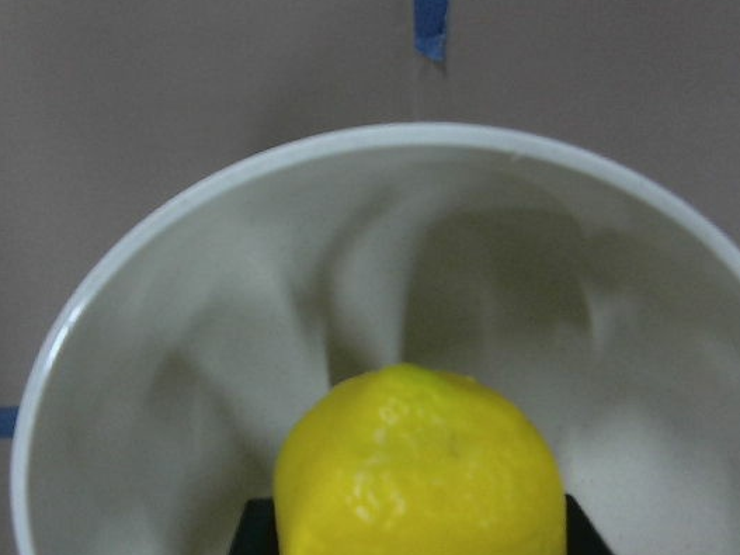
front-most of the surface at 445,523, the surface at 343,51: the surface at 445,523
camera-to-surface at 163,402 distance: 165mm
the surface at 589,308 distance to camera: 188mm
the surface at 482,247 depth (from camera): 184mm
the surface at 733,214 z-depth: 183mm
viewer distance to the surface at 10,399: 195mm
